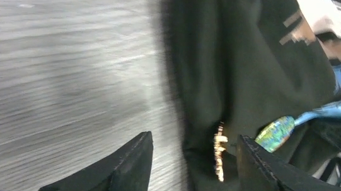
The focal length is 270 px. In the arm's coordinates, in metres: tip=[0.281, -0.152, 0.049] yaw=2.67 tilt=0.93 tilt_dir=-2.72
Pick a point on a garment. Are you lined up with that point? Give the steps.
Garment: pixel (233, 47)
Spot straight below the gripper: (154, 123)
Gap right in the image ≈ 0.033 m
Gap up in the image ≈ 0.049 m
Image right, in the arm's axes = (cos(yaw), sin(yaw)) = (cos(2.67), sin(2.67)) = (-0.891, 0.454)
Image up, in the arm's axes = (-sin(yaw), cos(yaw)) = (-0.454, -0.891)
Move = gap right × image right + gap up × image up = 0.033 × (-0.891, 0.454) + 0.049 × (-0.454, -0.891) = (-0.052, -0.029) m
New position = tip + move = (0.281, -0.152) + (-0.052, -0.029) = (0.229, -0.181) m
Length of the move = √((-0.052)² + (-0.029)²) = 0.060 m
Lined up (within 0.02 m)? 0.060 ≥ 0.02, so no
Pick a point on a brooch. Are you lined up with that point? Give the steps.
Brooch: pixel (220, 151)
Spot straight below the gripper: (154, 123)
Gap right in the image ≈ 0.038 m
Gap up in the image ≈ -0.022 m
Image right, in the arm's axes = (cos(yaw), sin(yaw)) = (cos(2.67), sin(2.67)) = (-0.891, 0.454)
Image up, in the arm's axes = (-sin(yaw), cos(yaw)) = (-0.454, -0.891)
Move = gap right × image right + gap up × image up = 0.038 × (-0.891, 0.454) + (-0.022) × (-0.454, -0.891) = (-0.024, 0.037) m
New position = tip + move = (0.281, -0.152) + (-0.024, 0.037) = (0.257, -0.115) m
Length of the move = √((-0.024)² + 0.037²) = 0.044 m
Lined up (within 0.02 m)? 0.044 ≥ 0.02, so no
